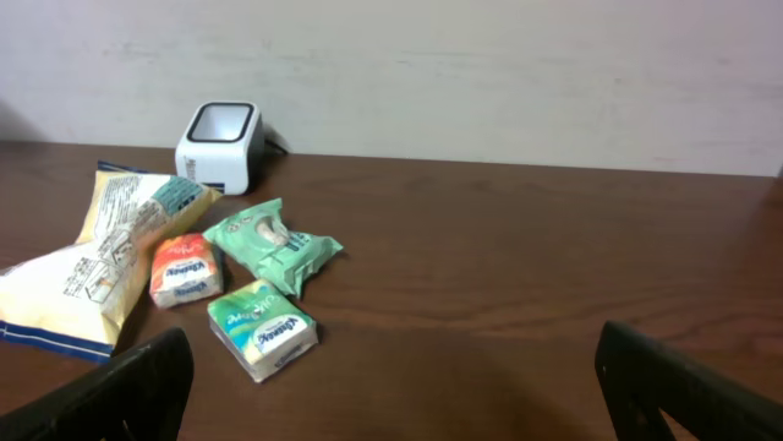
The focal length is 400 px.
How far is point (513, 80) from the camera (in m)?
0.547
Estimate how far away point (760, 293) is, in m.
0.356
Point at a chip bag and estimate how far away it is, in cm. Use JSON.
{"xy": [69, 292], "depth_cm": 28.4}
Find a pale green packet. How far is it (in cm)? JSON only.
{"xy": [284, 255], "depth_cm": 33.8}
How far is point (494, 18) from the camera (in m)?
0.510
